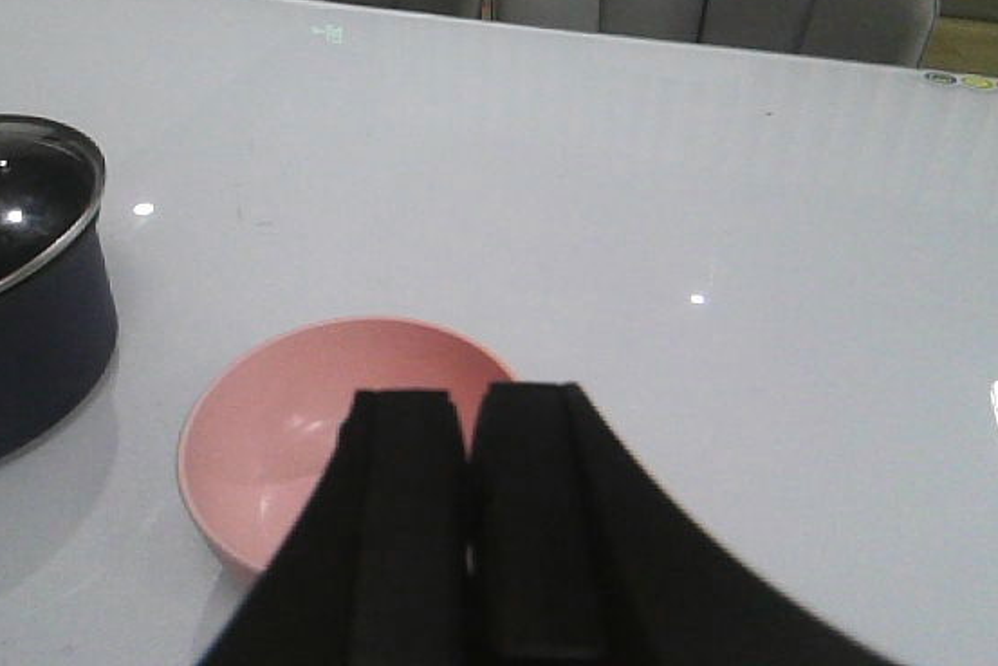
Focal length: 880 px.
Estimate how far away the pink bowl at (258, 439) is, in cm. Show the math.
Physical size ≈ 12.9 cm
Opposite edges: (186, 504), (458, 336)
Apparent size = √((458 − 186)² + (504 − 336)²) = 320 px
Distance = focal length × physical size ÷ apparent size = 880 × 12.9 ÷ 320 = 35.5 cm
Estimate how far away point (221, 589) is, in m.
0.344
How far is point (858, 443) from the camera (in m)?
0.408
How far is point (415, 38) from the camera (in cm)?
82.4
